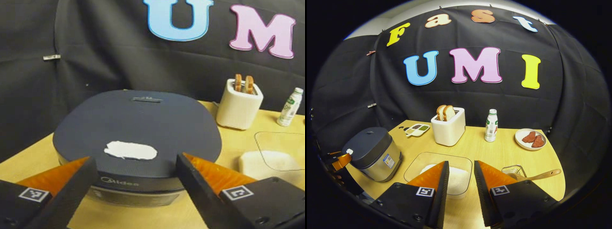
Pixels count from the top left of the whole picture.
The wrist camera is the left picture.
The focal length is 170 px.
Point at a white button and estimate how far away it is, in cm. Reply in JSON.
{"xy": [130, 150], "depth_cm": 20.9}
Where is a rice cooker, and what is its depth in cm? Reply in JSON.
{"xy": [135, 125], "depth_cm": 26.3}
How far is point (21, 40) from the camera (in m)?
0.716
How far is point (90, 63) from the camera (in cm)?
95.6
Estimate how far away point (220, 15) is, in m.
0.654
